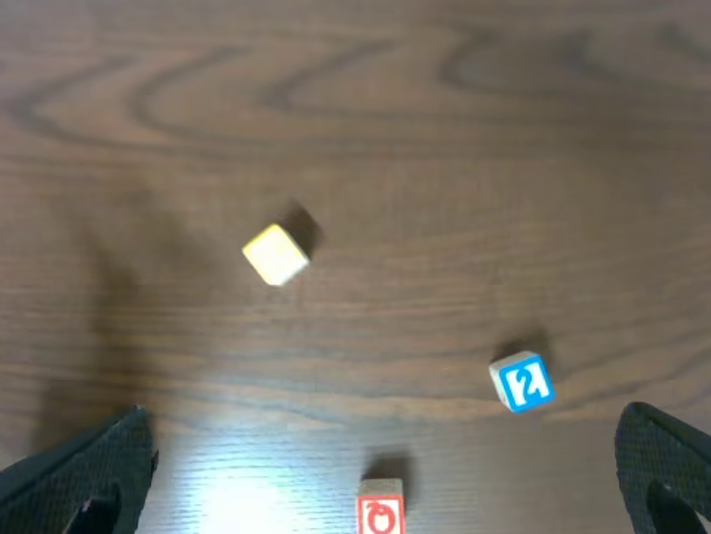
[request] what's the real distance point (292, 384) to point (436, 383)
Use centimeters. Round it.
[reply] 10 centimeters.
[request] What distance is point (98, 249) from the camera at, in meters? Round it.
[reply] 0.37 meters.
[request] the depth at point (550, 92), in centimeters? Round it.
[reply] 35 centimeters.
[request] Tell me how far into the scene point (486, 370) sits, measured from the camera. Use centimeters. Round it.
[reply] 34 centimeters.
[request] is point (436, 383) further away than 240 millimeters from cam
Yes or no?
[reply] Yes.
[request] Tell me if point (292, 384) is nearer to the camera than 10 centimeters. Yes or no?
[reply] No.
